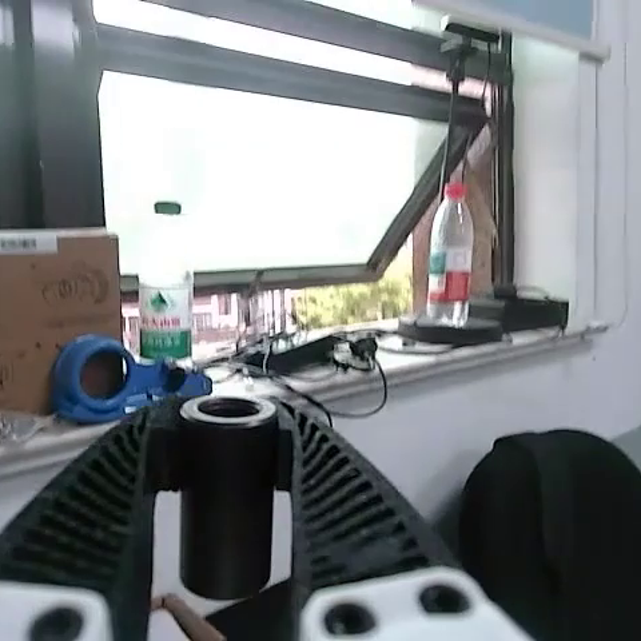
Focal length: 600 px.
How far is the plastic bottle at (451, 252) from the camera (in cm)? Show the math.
True size ≈ 20.5 cm
Opposite edges: (447, 323), (455, 182)
Apparent size = √((455 − 447)² + (323 − 182)²) = 141 px
Distance from the camera = focal length × true size / apparent size = 600 × 20.5 / 141 = 87.2 cm
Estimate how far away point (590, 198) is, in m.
1.105
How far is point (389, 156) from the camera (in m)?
1.164
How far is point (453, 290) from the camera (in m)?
0.884
